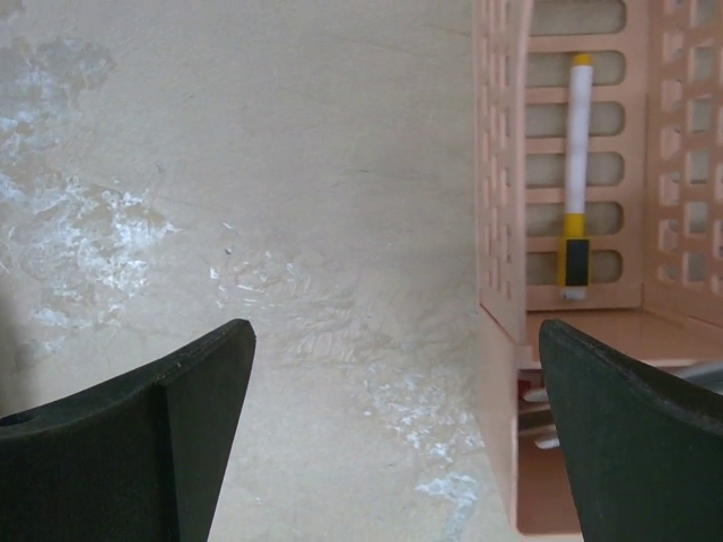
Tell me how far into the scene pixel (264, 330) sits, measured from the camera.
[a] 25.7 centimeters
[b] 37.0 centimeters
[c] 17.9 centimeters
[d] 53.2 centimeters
[a] 25.7 centimeters
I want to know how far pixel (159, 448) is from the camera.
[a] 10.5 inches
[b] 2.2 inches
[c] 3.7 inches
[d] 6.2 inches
[c] 3.7 inches
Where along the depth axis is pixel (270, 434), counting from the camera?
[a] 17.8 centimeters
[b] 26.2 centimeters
[b] 26.2 centimeters
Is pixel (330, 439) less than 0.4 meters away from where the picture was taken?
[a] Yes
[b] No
[a] Yes
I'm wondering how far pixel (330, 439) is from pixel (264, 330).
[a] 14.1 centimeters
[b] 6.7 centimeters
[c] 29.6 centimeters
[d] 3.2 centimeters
[b] 6.7 centimeters
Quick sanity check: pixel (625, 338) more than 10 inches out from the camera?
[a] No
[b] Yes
[a] No
